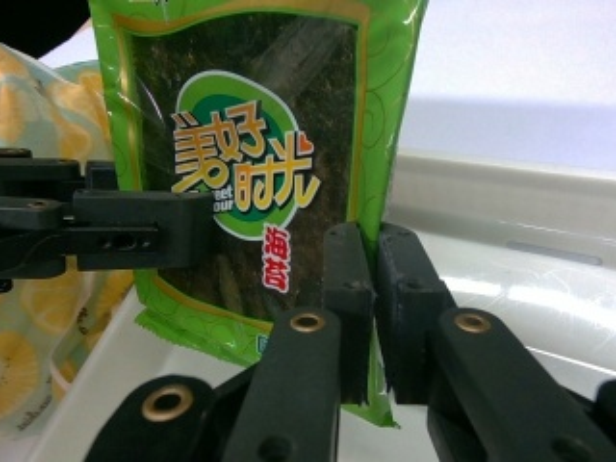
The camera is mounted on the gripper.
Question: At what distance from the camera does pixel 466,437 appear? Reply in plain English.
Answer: Pixel 466,437 lies at roughly 64 mm from the camera.

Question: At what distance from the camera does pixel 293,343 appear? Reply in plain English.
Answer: Pixel 293,343 lies at roughly 63 mm from the camera.

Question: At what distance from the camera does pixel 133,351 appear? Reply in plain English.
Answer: Pixel 133,351 lies at roughly 191 mm from the camera.

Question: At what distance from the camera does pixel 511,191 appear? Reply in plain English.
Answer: Pixel 511,191 lies at roughly 163 mm from the camera.

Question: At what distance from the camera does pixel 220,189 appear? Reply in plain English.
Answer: Pixel 220,189 lies at roughly 125 mm from the camera.

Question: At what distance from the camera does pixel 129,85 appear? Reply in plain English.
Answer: Pixel 129,85 lies at roughly 126 mm from the camera.

